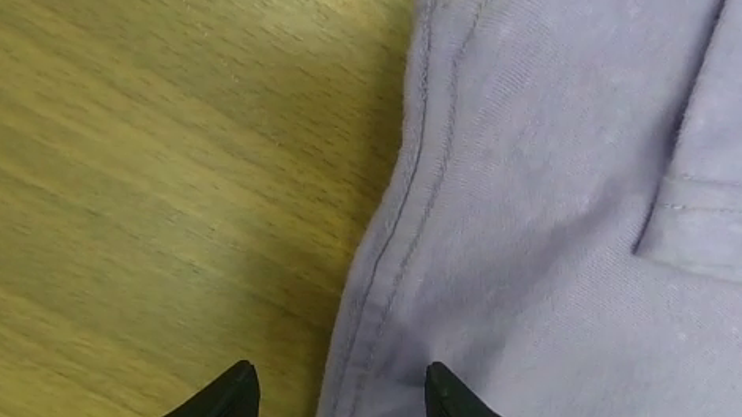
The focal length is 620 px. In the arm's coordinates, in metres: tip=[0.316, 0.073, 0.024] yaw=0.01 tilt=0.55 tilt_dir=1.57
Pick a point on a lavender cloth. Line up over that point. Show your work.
Lavender cloth: at (660, 337)
Where the gripper would land: (338, 361)
Gap right in the image ≈ 0.082 m
Gap up in the image ≈ 0.005 m
Image right, in the arm's axes = (cos(yaw), sin(yaw)) = (cos(0.01), sin(0.01)) = (1.000, 0.010)
Image up, in the arm's axes = (-sin(yaw), cos(yaw)) = (-0.010, 1.000)
Move = gap right × image right + gap up × image up = 0.082 × (1.000, 0.010) + 0.005 × (-0.010, 1.000) = (0.082, 0.006) m
Target = tip + move = (0.316, 0.073) + (0.082, 0.006) = (0.398, 0.079) m
Length of the move = √(0.082² + 0.006²) = 0.082 m
Lined up before moving (within 0.02 m)? 0.082 ≥ 0.02, so no
